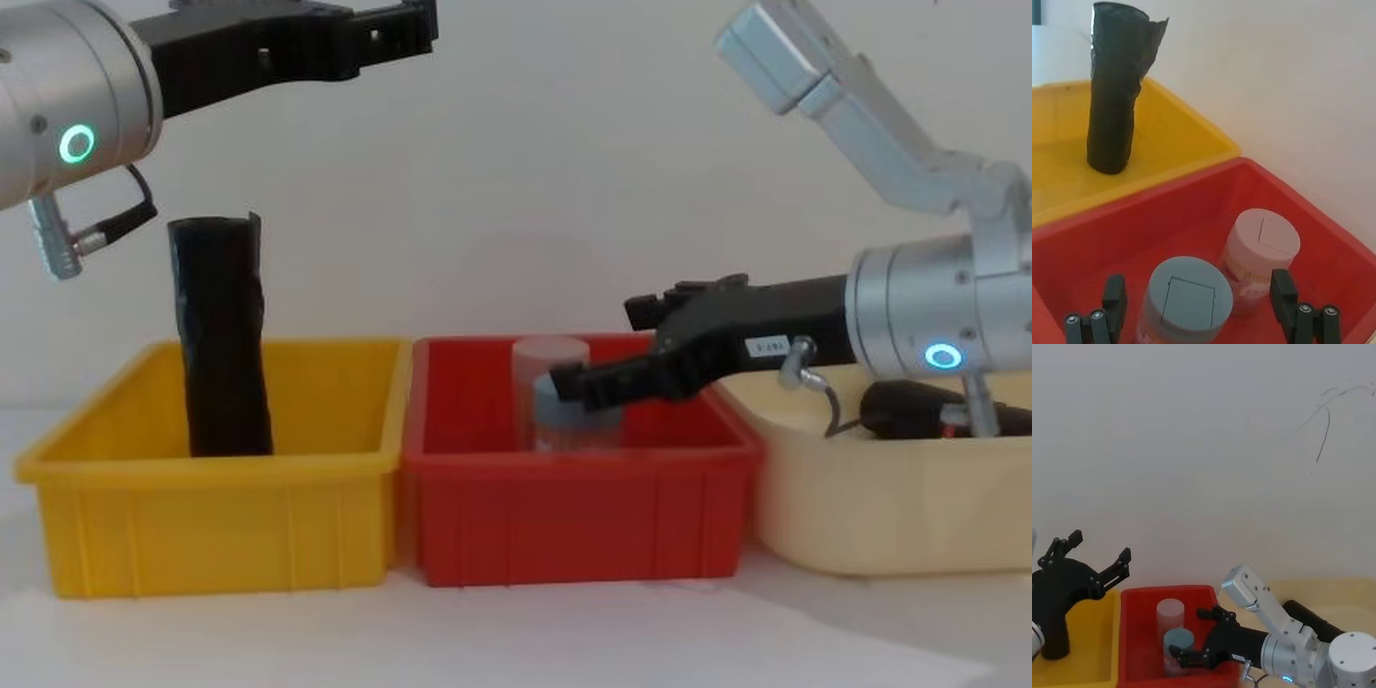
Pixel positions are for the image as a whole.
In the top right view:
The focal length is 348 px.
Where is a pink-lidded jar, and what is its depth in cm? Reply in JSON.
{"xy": [1260, 250], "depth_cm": 23.3}
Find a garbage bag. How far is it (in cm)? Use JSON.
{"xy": [1118, 84], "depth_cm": 30.6}
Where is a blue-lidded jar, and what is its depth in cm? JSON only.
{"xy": [1184, 305], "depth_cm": 18.5}
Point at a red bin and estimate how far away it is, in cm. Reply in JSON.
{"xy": [1075, 258], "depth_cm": 24.9}
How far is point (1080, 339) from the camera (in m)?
0.14
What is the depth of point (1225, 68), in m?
0.41
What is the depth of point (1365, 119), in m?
0.31
